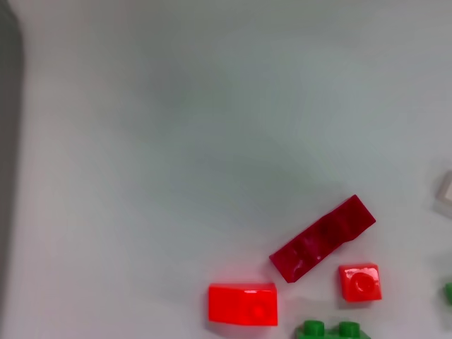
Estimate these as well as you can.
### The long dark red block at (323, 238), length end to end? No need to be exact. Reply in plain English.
Physically, the long dark red block at (323, 238) is about 2 in in length.

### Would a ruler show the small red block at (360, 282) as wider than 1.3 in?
no

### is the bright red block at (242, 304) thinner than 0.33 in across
no

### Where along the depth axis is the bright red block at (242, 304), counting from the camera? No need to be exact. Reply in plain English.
The bright red block at (242, 304) has a depth from the camera of 8 in.

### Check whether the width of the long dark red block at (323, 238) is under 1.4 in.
yes

